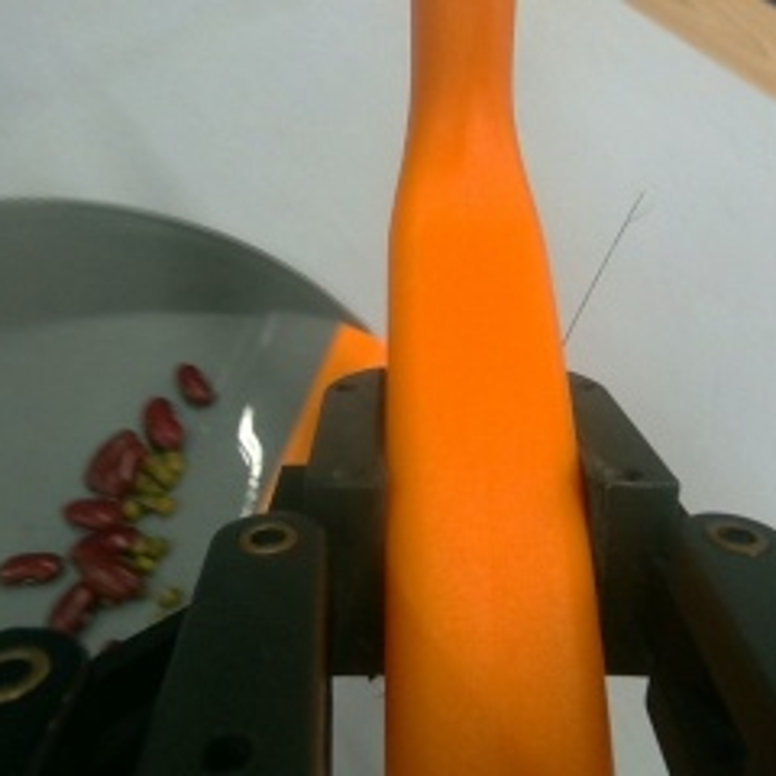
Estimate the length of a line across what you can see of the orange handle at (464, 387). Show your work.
Real size ≈ 2.2 cm
Edges: (389, 387), (567, 387)
Size in the image = 567 - 389 = 178 px
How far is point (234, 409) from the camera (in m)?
0.197
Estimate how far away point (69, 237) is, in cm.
19.5
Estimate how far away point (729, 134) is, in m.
0.268
